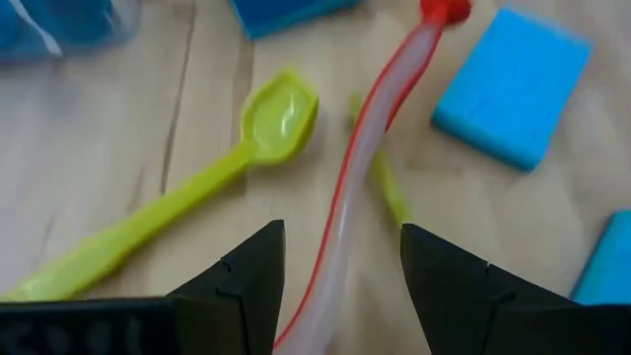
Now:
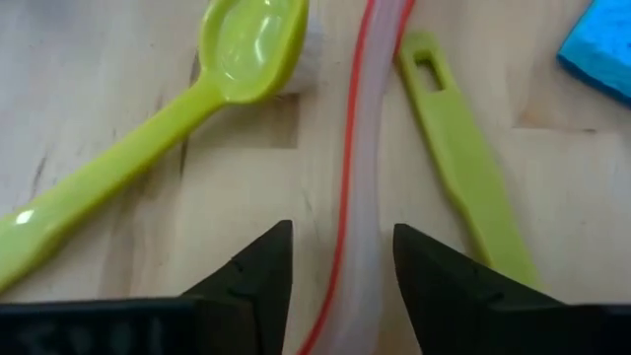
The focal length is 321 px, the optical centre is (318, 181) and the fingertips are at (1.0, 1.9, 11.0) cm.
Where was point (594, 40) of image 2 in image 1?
[449, 109]
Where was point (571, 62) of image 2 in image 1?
[440, 123]
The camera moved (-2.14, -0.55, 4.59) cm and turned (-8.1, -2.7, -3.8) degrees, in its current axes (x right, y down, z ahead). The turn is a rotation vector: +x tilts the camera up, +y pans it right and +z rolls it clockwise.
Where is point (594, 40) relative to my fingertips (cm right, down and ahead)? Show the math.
In image 1: (449, 109)
Lens distortion: small
Without the rotation = (449, 109) rotated by (8.1, 2.7, 3.8) degrees = (479, 67)
Shift in x = 479 - 594 = -115 px
Pixels from centre = 479 - 318 = 161 px
Depth = (focal length * move right - pixels from centre * move ahead) / shift = (321 * (-2.14) - 161 * 4.59) / (-115) = (-686.94 - 738.99) / (-115) = -1425.93 / (-115) = 12.4 cm
Right of the camera = (x - centre x) * depth / focal length = (594 - 318) * 12.4 / 321 = 10.7 cm
Down from the camera = (y - centre y) * depth / focal length = (40 - 181) * 12.4 / 321 = -5.4 cm
From the fingertips = (right, down, depth) - fingertips = (10.7, -5.4, 12.4) - (1.0, 1.9, 11.0) = (9.7, -7.3, 1.4) cm
Would the fingertips close on that exact spot? no
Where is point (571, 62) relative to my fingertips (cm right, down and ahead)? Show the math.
In image 1: (440, 123)
Lens distortion: small
Without the rotation = (440, 123) rotated by (8.1, 2.7, 3.8) degrees = (468, 82)
Shift in x = 468 - 571 = -103 px
Pixels from centre = 468 - 318 = 150 px
Depth = (focal length * move right - pixels from centre * move ahead) / shift = (321 * (-2.14) - 150 * 4.59) / (-103) = (-686.94 - 688.5) / (-103) = -1375.44 / (-103) = 13.4 cm
Right of the camera = (x - centre x) * depth / focal length = (571 - 318) * 13.4 / 321 = 10.6 cm
Down from the camera = (y - centre y) * depth / focal length = (62 - 181) * 13.4 / 321 = -5.0 cm
From the fingertips = (right, down, depth) - fingertips = (10.6, -5.0, 13.4) - (1.0, 1.9, 11.0) = (9.6, -6.9, 2.4) cm
Would the fingertips close on that exact spot? no
